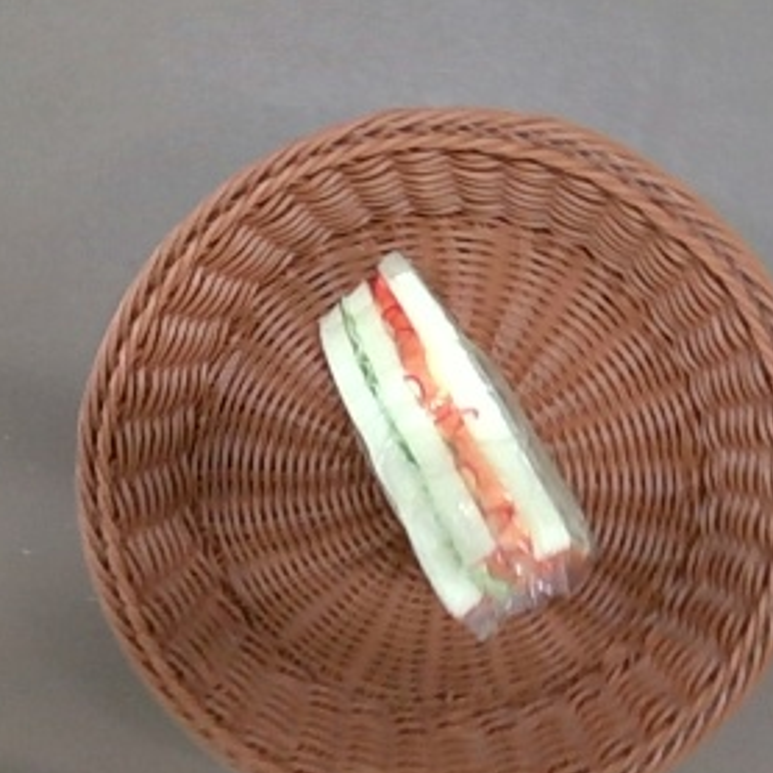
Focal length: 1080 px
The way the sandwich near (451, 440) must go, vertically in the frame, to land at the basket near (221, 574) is down.
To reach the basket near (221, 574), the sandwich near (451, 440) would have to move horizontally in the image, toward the left.
